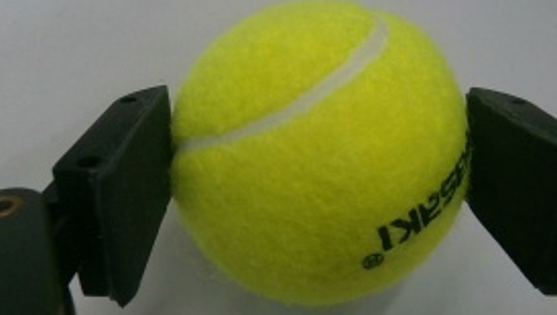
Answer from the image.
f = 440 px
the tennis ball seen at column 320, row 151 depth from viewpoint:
7 cm
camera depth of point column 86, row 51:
14 cm
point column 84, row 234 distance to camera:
7 cm
